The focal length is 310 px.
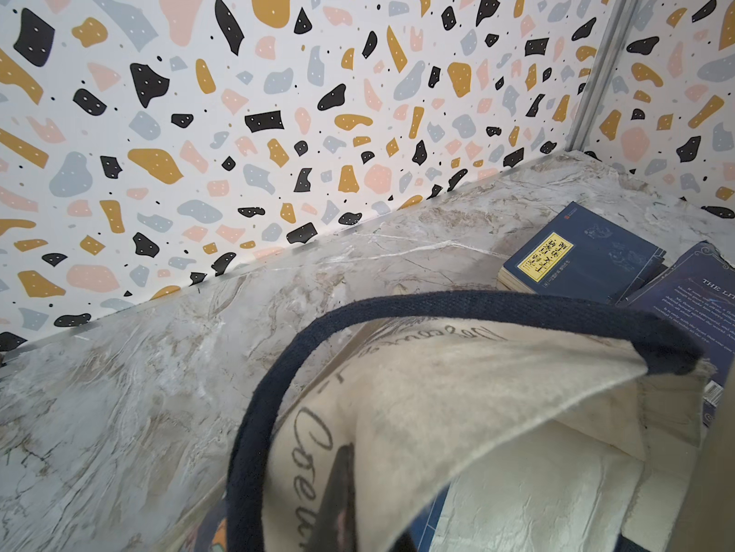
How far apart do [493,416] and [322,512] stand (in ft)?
0.156

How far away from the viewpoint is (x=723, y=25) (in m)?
0.500

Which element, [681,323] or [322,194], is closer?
[681,323]

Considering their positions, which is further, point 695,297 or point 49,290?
point 49,290

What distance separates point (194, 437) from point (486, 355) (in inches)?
14.90

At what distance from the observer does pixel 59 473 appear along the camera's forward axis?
33.8 cm

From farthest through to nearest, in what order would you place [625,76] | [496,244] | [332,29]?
[625,76] → [496,244] → [332,29]

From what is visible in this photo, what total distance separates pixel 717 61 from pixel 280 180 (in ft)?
2.396

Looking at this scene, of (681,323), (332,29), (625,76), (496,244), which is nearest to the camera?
(681,323)

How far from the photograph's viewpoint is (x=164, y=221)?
1.554 feet

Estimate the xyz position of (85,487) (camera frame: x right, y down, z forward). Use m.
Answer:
(-0.308, 0.216, 0.326)

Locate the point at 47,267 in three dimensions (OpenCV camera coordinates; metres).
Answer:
(-0.457, -0.012, 0.439)

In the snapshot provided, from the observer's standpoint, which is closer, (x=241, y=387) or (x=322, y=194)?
(x=241, y=387)

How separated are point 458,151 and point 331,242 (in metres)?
0.312

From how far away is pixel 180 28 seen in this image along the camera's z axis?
1.198 feet

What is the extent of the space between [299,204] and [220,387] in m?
0.306

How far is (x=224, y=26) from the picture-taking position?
0.380 meters

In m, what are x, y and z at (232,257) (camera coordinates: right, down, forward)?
(-0.243, -0.030, 0.557)

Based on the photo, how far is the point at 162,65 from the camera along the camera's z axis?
1.234 feet

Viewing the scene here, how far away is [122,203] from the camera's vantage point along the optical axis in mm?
437

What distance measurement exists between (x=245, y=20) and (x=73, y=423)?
511 mm

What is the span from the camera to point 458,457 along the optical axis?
7.3 centimetres

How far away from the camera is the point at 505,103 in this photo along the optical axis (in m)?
0.612
